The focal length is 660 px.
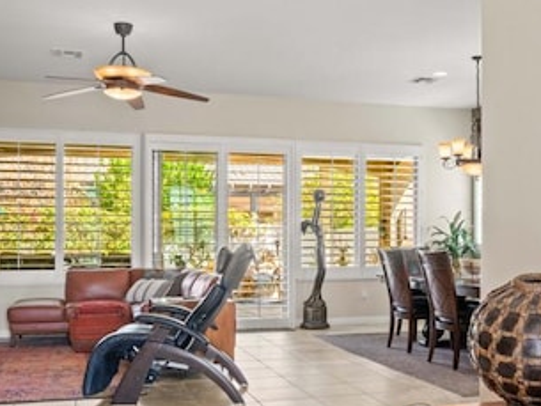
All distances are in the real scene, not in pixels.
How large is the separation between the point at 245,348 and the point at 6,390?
2.63 meters

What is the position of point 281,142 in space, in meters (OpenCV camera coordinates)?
(0.15, -0.78, 8.72)

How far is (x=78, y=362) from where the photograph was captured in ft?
20.6

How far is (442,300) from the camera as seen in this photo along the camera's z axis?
603 cm

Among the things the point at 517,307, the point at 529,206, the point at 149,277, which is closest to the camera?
the point at 517,307

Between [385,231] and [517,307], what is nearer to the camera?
[517,307]

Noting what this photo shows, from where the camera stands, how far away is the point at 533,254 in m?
1.97

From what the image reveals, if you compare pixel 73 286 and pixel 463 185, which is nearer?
pixel 73 286

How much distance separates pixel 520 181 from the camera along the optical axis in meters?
2.03

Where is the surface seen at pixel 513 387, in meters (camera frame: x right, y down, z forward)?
(0.55, 0.41, 1.44)

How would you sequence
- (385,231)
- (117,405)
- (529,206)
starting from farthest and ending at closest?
(385,231)
(117,405)
(529,206)

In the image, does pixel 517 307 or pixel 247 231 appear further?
pixel 247 231

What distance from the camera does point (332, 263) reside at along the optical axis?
8.81 meters

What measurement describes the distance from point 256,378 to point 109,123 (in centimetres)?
399

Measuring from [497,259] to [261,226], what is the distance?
6.50 m

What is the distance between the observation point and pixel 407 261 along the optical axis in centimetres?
732

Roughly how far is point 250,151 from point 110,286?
247cm

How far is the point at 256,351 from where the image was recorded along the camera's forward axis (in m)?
6.90

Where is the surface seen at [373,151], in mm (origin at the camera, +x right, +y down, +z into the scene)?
(1413, -696, 9023)

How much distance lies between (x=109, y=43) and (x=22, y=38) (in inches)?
29.7

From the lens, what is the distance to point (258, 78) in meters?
7.68

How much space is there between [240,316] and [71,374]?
10.1ft

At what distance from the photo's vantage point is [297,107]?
885 centimetres
